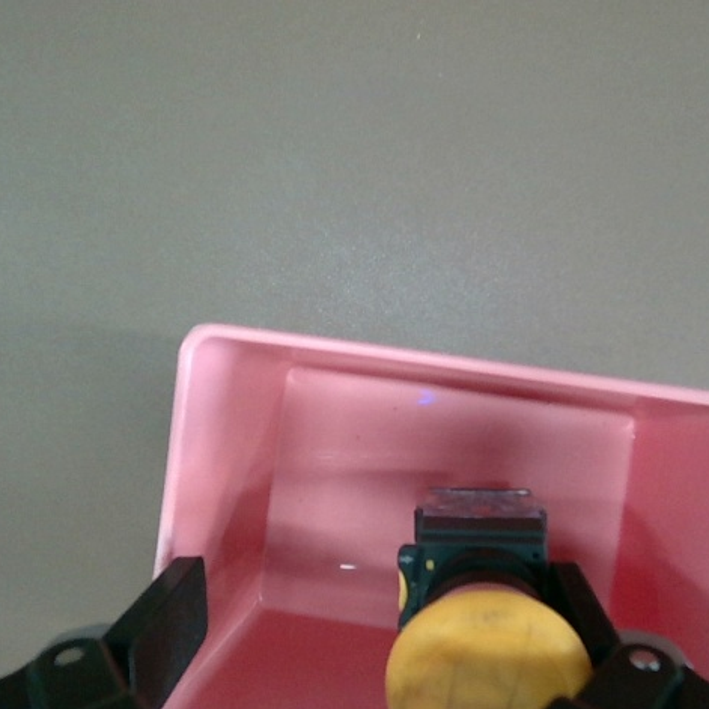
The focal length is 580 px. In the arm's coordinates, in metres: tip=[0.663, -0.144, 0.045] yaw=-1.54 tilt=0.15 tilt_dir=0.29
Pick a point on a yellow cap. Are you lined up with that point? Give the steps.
Yellow cap: pixel (485, 655)
Where the gripper would land: (394, 532)
Offset right in the image ~ 0.024 m
Offset up in the image ~ 0.002 m
Image right, in the arm's axes = (cos(yaw), sin(yaw)) = (cos(-1.54), sin(-1.54)) = (0.031, -1.000)
Image up, in the arm's axes = (-sin(yaw), cos(yaw)) = (1.000, 0.031)
Move = offset right * image right + offset up * image up = 0.024 * (0.031, -1.000) + 0.002 * (1.000, 0.031) = (0.003, -0.024) m
New position = tip + move = (0.663, -0.144) + (0.003, -0.024) = (0.666, -0.168) m
Distance to move = sqrt(0.003**2 + (-0.024)**2) = 0.024 m
Lined up (within 0.02 m)? 0.024 >= 0.02, so no
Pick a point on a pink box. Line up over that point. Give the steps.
Pink box: pixel (312, 443)
Where the gripper would land: (394, 532)
Offset right in the image ~ -0.030 m
Offset up in the image ~ 0.033 m
Image right, in the arm's axes = (cos(yaw), sin(yaw)) = (cos(-1.54), sin(-1.54)) = (0.031, -1.000)
Image up, in the arm's axes = (-sin(yaw), cos(yaw)) = (1.000, 0.031)
Move = offset right * image right + offset up * image up = -0.030 * (0.031, -1.000) + 0.033 * (1.000, 0.031) = (0.032, 0.031) m
New position = tip + move = (0.663, -0.144) + (0.032, 0.031) = (0.695, -0.113) m
Distance to move = sqrt(0.032**2 + 0.031**2) = 0.045 m
Lined up already (within 0.02 m)? 0.045 >= 0.02, so no
